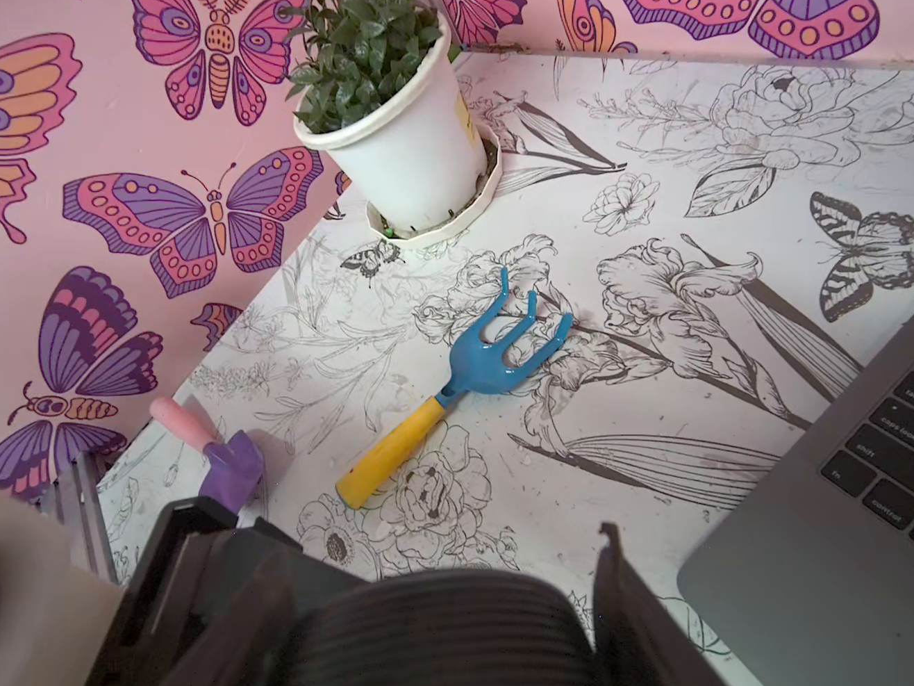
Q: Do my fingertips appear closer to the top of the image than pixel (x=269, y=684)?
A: yes
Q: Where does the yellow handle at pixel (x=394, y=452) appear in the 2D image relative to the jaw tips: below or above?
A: above
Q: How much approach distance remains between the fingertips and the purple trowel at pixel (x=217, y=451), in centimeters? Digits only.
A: 29.3
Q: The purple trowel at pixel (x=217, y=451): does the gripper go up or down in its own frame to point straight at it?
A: down
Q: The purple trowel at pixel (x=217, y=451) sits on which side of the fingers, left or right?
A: left
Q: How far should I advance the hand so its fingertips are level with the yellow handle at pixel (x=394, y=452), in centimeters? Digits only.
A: 21.7
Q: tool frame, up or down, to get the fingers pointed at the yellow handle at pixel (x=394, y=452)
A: down
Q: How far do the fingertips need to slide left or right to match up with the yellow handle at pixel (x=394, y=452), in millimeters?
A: left: 39
